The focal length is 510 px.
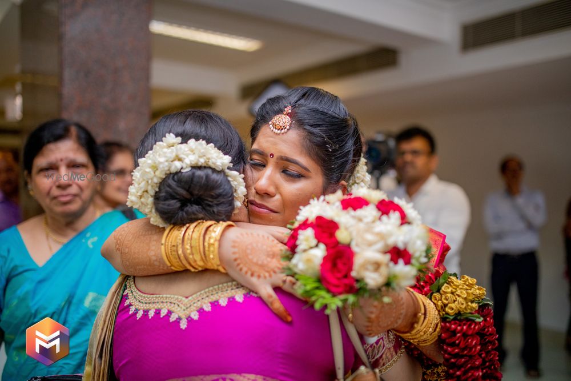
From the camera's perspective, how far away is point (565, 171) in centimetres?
674

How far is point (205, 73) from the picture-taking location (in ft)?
28.5

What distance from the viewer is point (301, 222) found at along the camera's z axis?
112 cm

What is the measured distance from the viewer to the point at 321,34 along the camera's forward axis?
656 centimetres

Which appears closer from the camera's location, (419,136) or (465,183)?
(419,136)

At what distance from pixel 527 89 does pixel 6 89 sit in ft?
18.5

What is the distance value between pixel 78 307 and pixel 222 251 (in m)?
1.22

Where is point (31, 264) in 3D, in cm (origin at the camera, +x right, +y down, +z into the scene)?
(-107, 31, 214)

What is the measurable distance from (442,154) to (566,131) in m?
1.95

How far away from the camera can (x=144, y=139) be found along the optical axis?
1331 millimetres

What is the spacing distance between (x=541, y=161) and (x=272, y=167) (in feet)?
21.6

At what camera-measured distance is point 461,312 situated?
131cm

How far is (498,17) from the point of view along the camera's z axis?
5.12 m

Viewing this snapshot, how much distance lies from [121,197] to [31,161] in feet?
3.43

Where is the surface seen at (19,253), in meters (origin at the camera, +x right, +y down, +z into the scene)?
(-1.13, 0.27, 2.16)

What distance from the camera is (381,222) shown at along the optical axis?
1.02 m

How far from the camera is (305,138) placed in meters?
1.49

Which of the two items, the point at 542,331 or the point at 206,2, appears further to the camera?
the point at 542,331

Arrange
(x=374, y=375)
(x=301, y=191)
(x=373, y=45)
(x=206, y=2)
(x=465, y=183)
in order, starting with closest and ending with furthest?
(x=374, y=375) < (x=301, y=191) < (x=206, y=2) < (x=373, y=45) < (x=465, y=183)

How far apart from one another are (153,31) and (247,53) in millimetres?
1696

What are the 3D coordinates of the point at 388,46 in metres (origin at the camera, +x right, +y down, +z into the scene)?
(1.25, -1.74, 6.11)

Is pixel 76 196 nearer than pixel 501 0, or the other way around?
pixel 76 196

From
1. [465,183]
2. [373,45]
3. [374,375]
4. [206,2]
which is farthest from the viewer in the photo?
[465,183]
